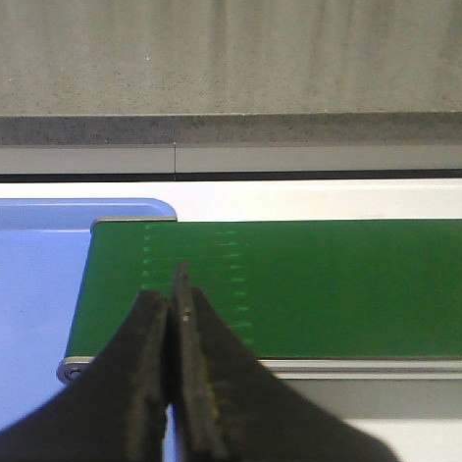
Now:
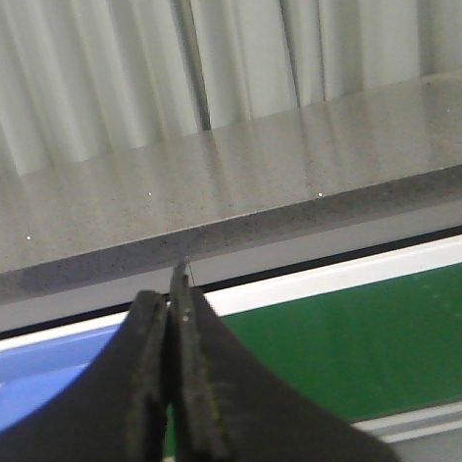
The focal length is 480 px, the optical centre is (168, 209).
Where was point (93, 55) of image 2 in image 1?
out of view
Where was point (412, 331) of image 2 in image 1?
[378, 278]
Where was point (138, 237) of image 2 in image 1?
[130, 112]
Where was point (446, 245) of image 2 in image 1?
[427, 186]
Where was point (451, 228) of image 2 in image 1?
[437, 169]
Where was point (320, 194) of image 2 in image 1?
[325, 110]
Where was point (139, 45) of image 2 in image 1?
out of view
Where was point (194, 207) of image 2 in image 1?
[193, 90]
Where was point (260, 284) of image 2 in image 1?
[240, 185]
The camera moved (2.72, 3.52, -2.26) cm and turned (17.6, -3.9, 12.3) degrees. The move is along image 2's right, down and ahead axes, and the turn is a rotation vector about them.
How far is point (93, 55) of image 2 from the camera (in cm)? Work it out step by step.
In image 1: out of view, so can't triangulate
Depth ~ 111.4 cm
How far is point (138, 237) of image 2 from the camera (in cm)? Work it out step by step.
In image 1: (130, 112)
Lens distortion: small
Without the rotation = (130, 112) rotated by (-17.6, 3.9, -12.3) degrees = (159, 267)
Shift in y = 267 - 237 = 30 px
Pixels from centre = 267 - 209 = 58 px
Depth = (focal length * move down - pixels from centre * move ahead) / shift = (480 * 3.52 - 58 * (-2.26)) / 30 = (1689.6 - (-131.08)) / 30 = 1820.68 / 30 = 60.7 cm
